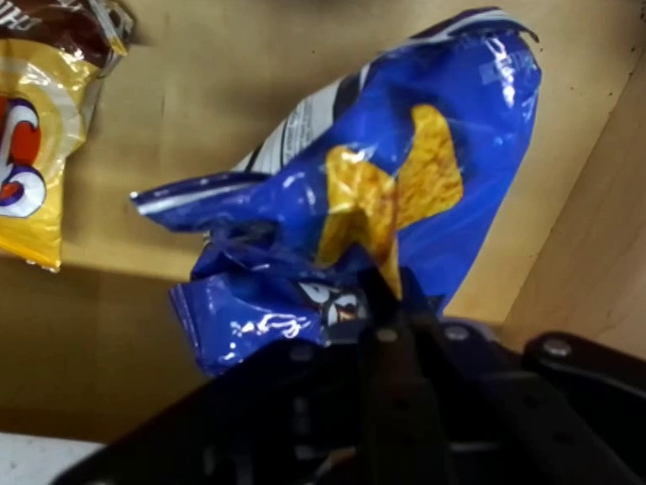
(1) the depth at pixel x=517, y=426 (metres)? Digits only.
Solution: 0.095
(2) Depth-wise, which is further back, pixel x=328, y=456 or pixel x=638, y=297?
Solution: pixel x=638, y=297
(3) Please report the distance between the lens and pixel x=339, y=174. (in metres) Digits only.
Solution: 0.143
(4) Does the camera see pixel x=356, y=166 from a shorter distance than pixel x=291, y=90?
Solution: Yes.
(5) Say the depth of pixel x=510, y=12. (in metres) Digits only.
Solution: 0.225
